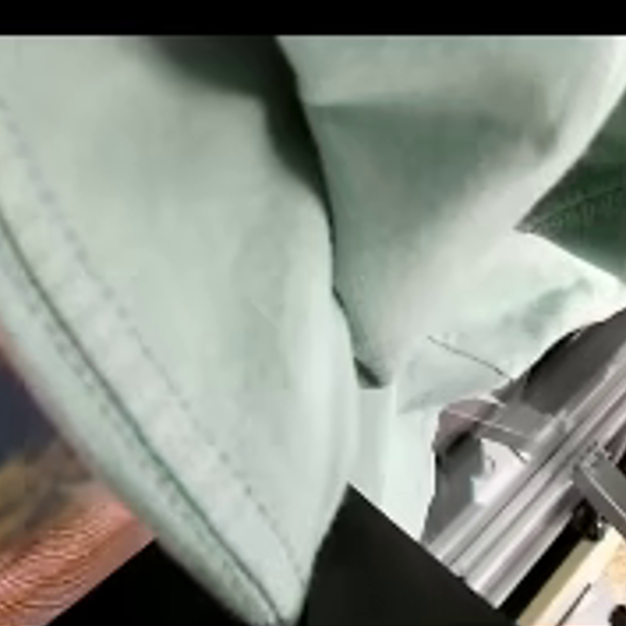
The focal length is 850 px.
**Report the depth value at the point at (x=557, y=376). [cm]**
52.7 centimetres

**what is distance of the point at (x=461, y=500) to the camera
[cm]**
46.6 centimetres

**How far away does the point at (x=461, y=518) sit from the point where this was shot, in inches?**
18.6 inches

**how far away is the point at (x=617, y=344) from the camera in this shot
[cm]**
56.7 centimetres

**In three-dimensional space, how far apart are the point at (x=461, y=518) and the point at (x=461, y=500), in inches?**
0.5 inches

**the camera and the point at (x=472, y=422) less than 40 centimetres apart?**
no

